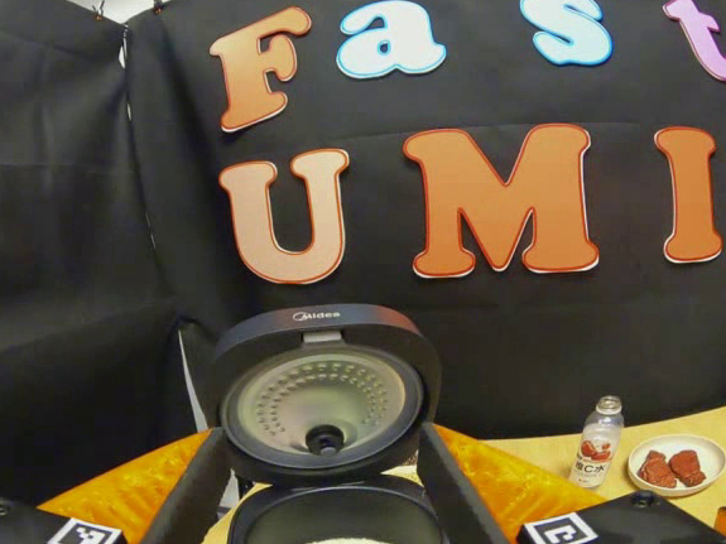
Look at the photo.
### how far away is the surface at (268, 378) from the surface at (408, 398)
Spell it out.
One hundred fifty-two millimetres

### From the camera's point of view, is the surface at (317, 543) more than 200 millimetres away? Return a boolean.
True

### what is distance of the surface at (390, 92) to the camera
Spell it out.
Seven hundred eighty millimetres

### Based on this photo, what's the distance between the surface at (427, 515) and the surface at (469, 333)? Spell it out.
Four hundred ninety-seven millimetres

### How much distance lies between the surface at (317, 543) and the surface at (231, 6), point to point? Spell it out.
One thousand three hundred fifty-nine millimetres

